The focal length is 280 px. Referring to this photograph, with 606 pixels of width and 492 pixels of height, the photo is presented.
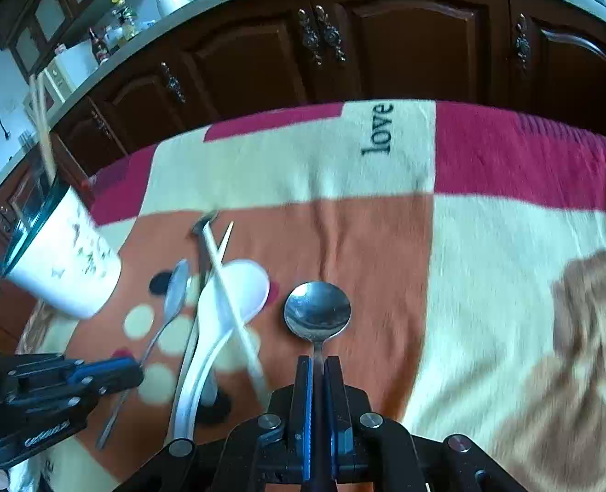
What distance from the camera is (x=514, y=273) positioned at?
0.151 metres

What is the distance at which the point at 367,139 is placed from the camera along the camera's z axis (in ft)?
0.760

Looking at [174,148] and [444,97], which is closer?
[174,148]

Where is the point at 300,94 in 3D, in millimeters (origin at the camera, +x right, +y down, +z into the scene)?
(-9, -374, 625)

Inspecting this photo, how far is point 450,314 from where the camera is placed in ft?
0.489

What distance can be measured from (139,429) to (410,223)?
0.250m

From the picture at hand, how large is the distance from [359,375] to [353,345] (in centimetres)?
1.9

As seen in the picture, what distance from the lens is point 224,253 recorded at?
23.6cm

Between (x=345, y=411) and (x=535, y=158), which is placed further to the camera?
(x=535, y=158)

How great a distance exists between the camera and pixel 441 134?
0.207 meters

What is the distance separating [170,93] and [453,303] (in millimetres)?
862

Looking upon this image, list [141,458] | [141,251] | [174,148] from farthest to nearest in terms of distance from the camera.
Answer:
[174,148] → [141,251] → [141,458]

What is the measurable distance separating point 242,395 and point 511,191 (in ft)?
0.801

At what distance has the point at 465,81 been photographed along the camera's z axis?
0.465m

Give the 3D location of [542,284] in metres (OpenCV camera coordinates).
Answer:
(0.159, 0.018, 0.139)

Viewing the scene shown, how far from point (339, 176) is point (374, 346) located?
0.144 metres

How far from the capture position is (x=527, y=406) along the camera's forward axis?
0.097 m

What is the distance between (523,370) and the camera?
0.111 metres

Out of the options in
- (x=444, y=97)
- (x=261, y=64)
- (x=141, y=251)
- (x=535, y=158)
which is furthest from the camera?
(x=261, y=64)

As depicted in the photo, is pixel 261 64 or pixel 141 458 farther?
pixel 261 64

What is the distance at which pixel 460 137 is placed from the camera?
20.0cm

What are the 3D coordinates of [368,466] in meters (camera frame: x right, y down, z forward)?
(0.018, 0.058, 0.058)

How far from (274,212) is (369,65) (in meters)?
0.489
